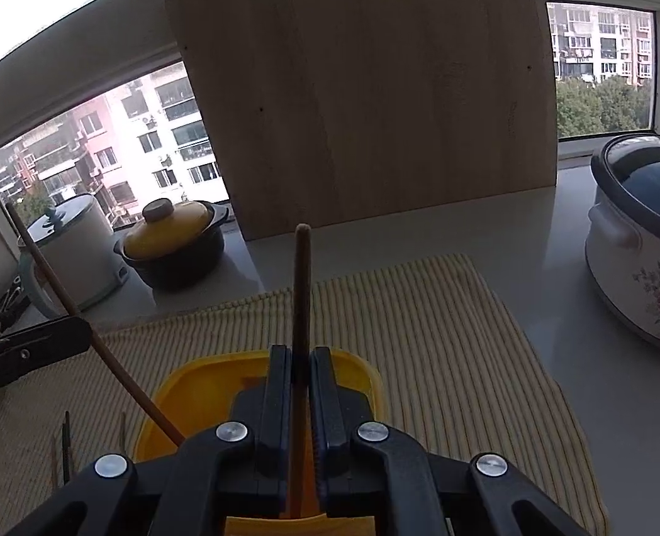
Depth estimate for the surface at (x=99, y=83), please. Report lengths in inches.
20.1 in
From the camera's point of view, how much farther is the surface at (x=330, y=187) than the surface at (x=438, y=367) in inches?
9.0 in
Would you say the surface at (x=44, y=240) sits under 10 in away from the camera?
no
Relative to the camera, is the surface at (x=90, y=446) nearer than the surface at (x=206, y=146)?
yes
